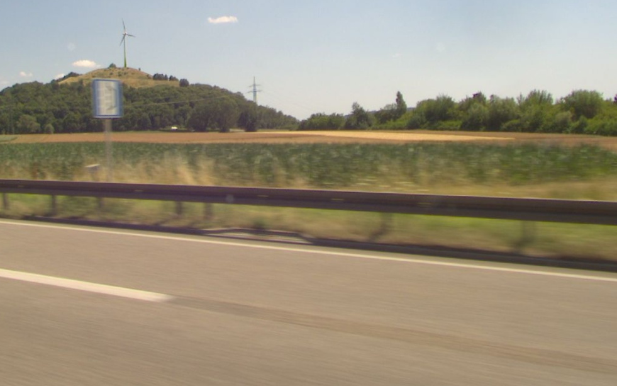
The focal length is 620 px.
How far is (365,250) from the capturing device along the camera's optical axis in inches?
377

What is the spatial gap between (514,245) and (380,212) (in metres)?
1.86

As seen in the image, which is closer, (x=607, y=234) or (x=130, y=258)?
(x=130, y=258)

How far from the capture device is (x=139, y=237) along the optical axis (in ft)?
33.8

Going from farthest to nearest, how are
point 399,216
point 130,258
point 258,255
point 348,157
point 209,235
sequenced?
point 348,157 → point 399,216 → point 209,235 → point 258,255 → point 130,258

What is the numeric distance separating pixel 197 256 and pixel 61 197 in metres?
6.70

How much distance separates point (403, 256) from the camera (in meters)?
9.08

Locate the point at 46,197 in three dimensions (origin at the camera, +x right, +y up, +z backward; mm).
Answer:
(-5888, -132, -13237)

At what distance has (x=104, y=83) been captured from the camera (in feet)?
42.6

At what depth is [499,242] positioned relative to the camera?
30.8 ft

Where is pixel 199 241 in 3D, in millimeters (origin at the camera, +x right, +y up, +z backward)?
(-1795, -765, -10040)

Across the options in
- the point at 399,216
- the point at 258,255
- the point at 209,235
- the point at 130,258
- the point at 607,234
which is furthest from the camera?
the point at 399,216

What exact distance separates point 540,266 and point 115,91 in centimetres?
916

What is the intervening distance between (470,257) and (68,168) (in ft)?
68.2

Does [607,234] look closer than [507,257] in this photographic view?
No

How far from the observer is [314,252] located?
30.5 ft

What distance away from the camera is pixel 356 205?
9.85 metres

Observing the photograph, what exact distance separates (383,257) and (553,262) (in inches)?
82.6

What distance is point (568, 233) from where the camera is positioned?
9567 mm

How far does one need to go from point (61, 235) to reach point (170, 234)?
6.18ft

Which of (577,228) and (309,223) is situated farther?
(309,223)

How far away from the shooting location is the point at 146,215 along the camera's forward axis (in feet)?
39.4

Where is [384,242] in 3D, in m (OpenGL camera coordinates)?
(1.10, -0.70, -9.66)
